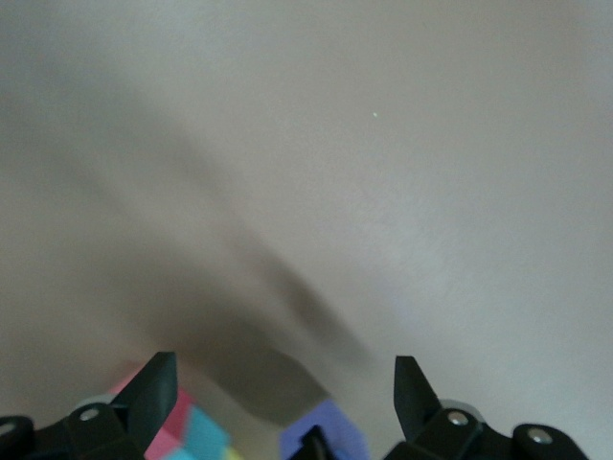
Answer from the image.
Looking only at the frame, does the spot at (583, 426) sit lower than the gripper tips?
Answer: Yes.
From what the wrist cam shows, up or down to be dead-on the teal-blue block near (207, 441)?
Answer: Down.
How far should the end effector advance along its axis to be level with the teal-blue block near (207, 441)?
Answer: 189 millimetres.
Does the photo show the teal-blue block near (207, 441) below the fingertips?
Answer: Yes.
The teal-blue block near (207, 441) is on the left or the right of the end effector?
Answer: Left.
